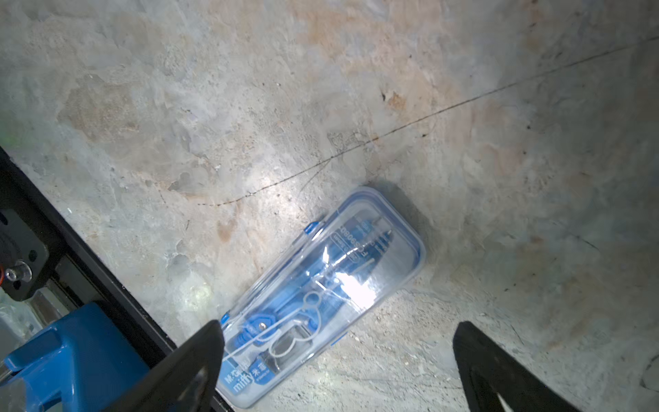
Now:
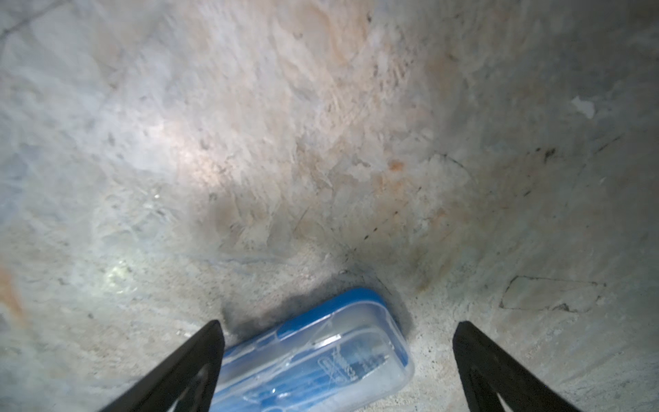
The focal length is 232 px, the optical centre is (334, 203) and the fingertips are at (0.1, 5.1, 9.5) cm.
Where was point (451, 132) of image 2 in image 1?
[584, 221]
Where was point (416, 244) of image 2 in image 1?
[549, 303]
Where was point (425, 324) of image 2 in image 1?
[555, 383]
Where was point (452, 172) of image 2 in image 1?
[585, 249]
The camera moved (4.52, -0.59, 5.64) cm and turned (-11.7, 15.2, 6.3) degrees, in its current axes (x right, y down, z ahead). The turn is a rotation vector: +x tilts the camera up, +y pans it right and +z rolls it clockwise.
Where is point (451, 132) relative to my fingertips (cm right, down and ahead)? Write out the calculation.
Same point in image 1: (584, 221)
Lens distortion: small
With the camera's turn undone = (584, 221) rotated by (11.7, -15.2, -6.3) degrees = (479, 155)
Shift in x = 479 - 451 = 28 px
Pixels from centre = 479 - 334 = 145 px
Depth = (focal length × move right - pixels from centre × move ahead) / shift = (232 × 4.52 - 145 × 5.64) / 28 = (1048.64 - 817.8) / 28 = 230.84 / 28 = 8.2 cm
Right of the camera = (x - centre x) × depth / focal length = (451 - 334) × 8.2 / 232 = 4.1 cm
Down from the camera = (y - centre y) × depth / focal length = (132 - 203) × 8.2 / 232 = -2.5 cm
From the fingertips = (right, down, depth) - fingertips = (4.1, -2.5, 8.2) - (0.1, 5.1, 9.5) = (4.0, -7.6, -1.3) cm
Between the fingers? no
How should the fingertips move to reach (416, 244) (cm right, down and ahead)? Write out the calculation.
Same point in image 1: (549, 303)
Lens distortion: small
With the camera's turn undone = (549, 303) rotated by (11.7, -15.2, -6.3) degrees = (453, 223)
Shift in x = 453 - 416 = 37 px
Pixels from centre = 453 - 334 = 119 px
Depth = (focal length × move right - pixels from centre × move ahead) / shift = (232 × 4.52 - 119 × 5.64) / 37 = (1048.64 - 671.16) / 37 = 377.48 / 37 = 10.2 cm
Right of the camera = (x - centre x) × depth / focal length = (416 - 334) × 10.2 / 232 = 3.6 cm
Down from the camera = (y - centre y) × depth / focal length = (244 - 203) × 10.2 / 232 = 1.8 cm
From the fingertips = (right, down, depth) - fingertips = (3.6, 1.8, 10.2) - (0.1, 5.1, 9.5) = (3.5, -3.3, 0.7) cm
Between the fingers? no
